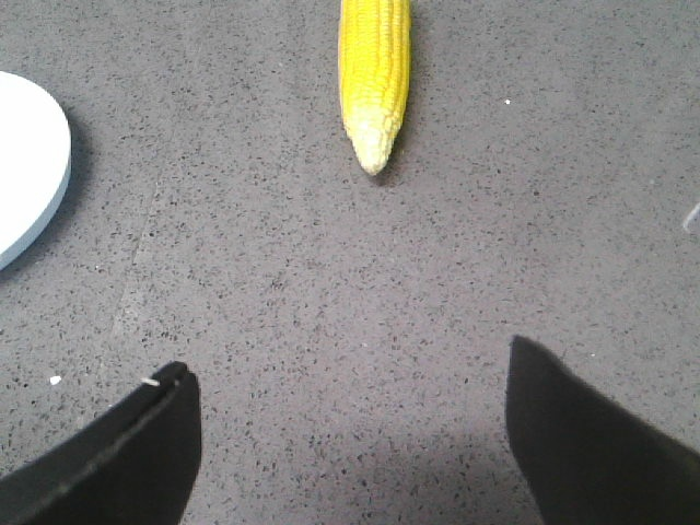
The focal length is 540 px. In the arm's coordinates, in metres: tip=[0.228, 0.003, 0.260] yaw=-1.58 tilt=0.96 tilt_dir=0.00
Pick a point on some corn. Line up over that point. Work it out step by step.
Corn: pixel (375, 26)
Spot straight below the gripper: (369, 513)
Error right in the picture ≈ 0.014 m
Error up in the picture ≈ 0.279 m
Picture right, in the arm's axes = (cos(yaw), sin(yaw)) = (cos(-1.58), sin(-1.58)) = (-0.009, -1.000)
Picture up, in the arm's axes = (-sin(yaw), cos(yaw)) = (1.000, -0.009)
Move = error right * picture right + error up * picture up = 0.014 * (-0.009, -1.000) + 0.279 * (1.000, -0.009) = (0.279, -0.017) m
Target = tip + move = (0.228, 0.003) + (0.279, -0.017) = (0.507, -0.014) m
Distance to move = sqrt(0.279^2 + (-0.017)^2) = 0.280 m
Lined up already (within 0.02 m)? 0.280 >= 0.02, so no
